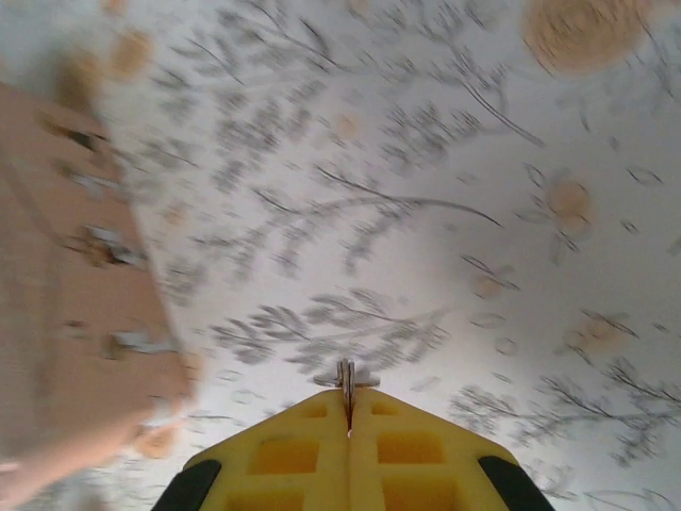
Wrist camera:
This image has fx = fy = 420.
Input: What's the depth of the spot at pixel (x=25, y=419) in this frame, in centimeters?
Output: Maybe 12.9 cm.
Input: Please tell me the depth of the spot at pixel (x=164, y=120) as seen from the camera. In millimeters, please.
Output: Roughly 216 mm.
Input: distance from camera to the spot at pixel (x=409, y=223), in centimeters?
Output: 16.7 cm.
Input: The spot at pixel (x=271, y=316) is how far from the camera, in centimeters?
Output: The depth is 18.6 cm.
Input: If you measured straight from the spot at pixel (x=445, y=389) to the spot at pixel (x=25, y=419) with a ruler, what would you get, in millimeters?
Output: 141 mm
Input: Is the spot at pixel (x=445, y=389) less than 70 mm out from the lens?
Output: Nope.
